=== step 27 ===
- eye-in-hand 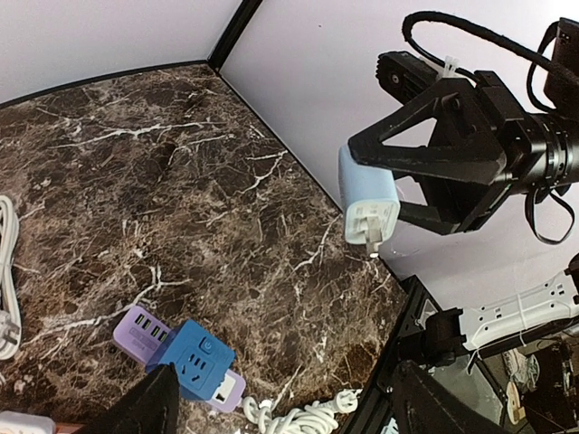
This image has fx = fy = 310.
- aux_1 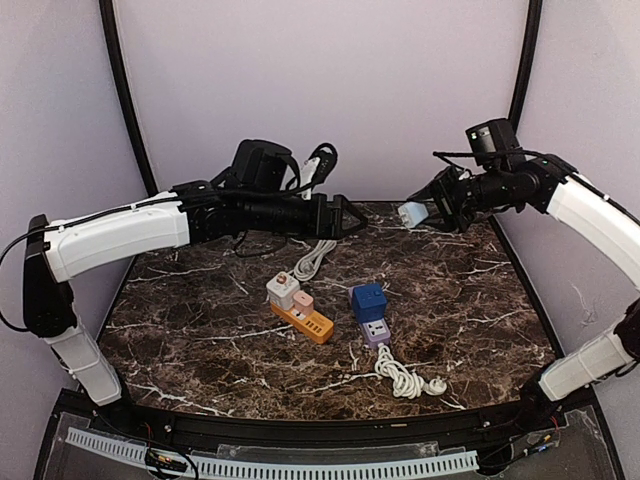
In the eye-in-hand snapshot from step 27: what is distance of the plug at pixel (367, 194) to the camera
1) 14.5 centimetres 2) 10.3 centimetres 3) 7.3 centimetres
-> 1)
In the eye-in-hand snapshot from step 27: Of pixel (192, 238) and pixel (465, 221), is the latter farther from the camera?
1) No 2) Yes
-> 1)
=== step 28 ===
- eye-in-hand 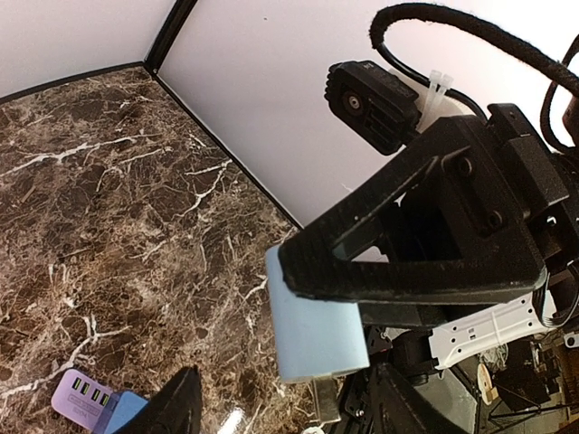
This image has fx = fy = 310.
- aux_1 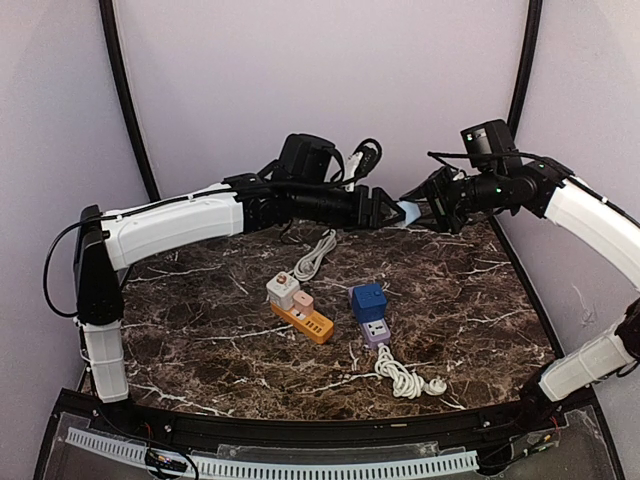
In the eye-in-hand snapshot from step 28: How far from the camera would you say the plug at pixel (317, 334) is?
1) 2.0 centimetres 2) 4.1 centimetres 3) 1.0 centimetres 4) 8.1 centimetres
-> 4)
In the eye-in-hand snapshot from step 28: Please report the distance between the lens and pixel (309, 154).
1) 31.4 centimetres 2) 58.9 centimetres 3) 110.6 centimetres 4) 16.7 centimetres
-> 2)
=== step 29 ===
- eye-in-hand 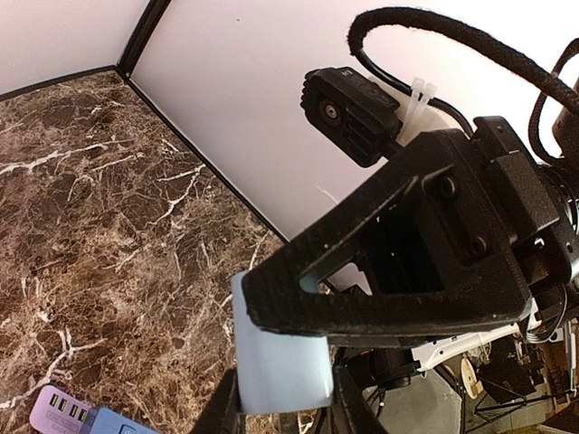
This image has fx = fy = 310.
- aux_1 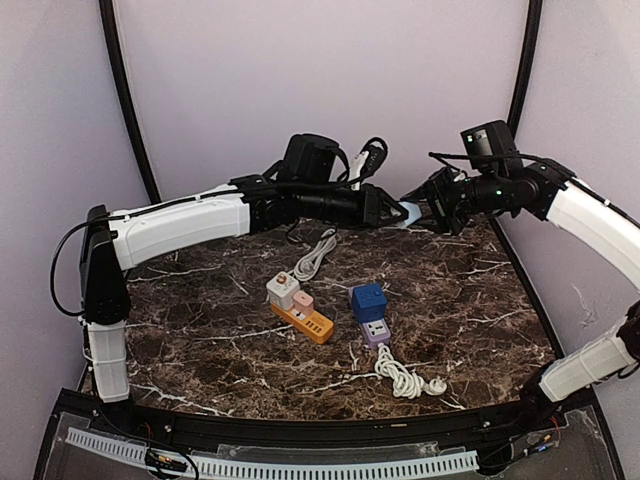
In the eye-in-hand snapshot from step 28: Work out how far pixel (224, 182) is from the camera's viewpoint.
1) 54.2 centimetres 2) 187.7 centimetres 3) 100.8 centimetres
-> 1)
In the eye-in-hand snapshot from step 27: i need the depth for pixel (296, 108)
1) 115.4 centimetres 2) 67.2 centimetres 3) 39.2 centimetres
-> 2)
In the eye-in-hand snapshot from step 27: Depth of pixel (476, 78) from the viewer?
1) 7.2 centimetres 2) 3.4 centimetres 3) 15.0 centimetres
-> 3)
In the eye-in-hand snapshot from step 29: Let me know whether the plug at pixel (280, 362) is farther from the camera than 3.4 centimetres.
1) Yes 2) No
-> 1)
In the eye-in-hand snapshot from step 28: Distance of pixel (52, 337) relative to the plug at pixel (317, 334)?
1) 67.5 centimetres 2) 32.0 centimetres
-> 2)
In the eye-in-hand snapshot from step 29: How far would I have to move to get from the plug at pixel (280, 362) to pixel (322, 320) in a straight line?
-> 1.6 centimetres.
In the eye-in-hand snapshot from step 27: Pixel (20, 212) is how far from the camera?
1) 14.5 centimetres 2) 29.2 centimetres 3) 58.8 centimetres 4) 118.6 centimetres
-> 2)
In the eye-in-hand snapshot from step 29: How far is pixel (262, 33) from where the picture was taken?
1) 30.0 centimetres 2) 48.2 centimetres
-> 2)
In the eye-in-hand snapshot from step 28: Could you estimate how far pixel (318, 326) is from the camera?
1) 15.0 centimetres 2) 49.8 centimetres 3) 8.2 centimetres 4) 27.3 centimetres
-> 3)
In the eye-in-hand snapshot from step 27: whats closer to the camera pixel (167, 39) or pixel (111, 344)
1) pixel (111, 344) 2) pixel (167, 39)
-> 1)
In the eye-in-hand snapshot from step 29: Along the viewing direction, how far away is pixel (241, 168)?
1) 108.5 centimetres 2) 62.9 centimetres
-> 2)
